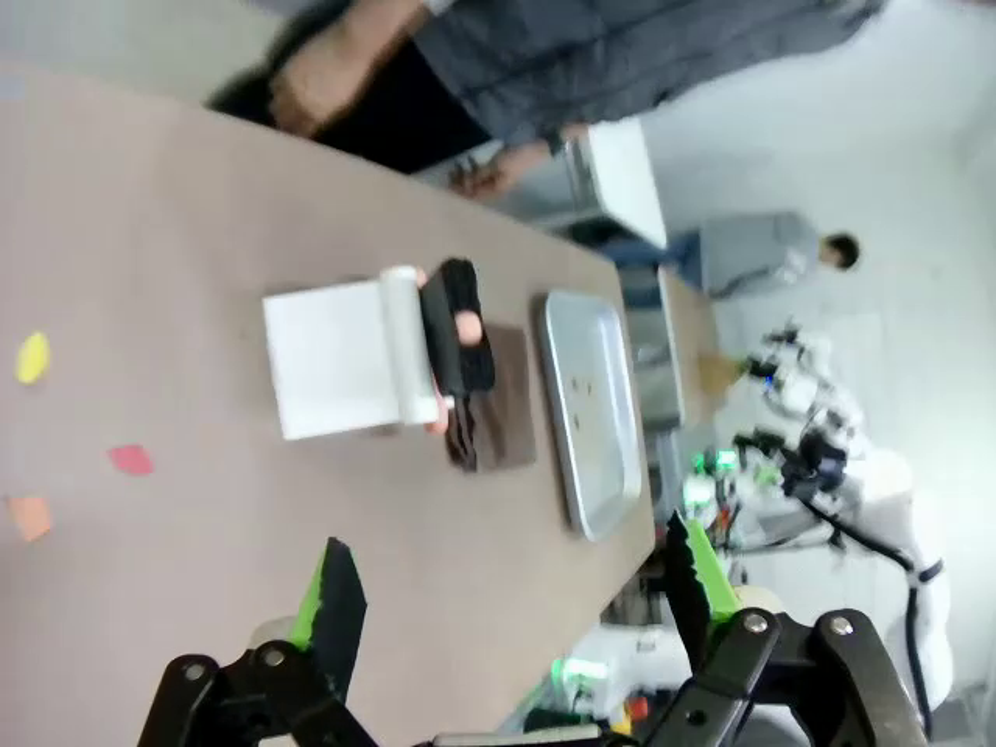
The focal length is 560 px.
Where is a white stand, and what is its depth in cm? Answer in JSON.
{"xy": [350, 368], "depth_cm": 38.2}
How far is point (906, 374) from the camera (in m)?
3.004
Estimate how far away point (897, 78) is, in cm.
212.9
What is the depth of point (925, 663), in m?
0.615
